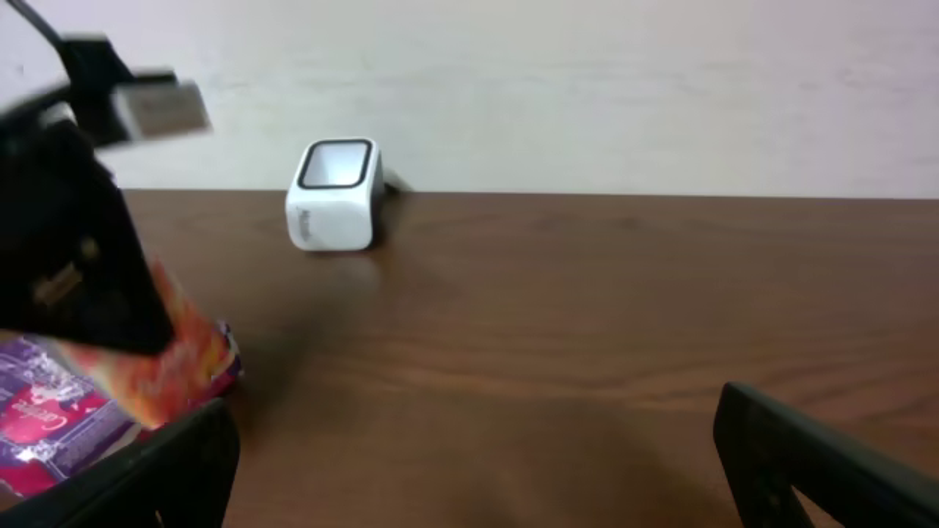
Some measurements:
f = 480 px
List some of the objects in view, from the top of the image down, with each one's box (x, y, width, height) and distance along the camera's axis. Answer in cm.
1. white cube device: [286, 138, 98, 113]; 47.0 cm
2. purple snack package: [0, 337, 135, 160]; 24.8 cm

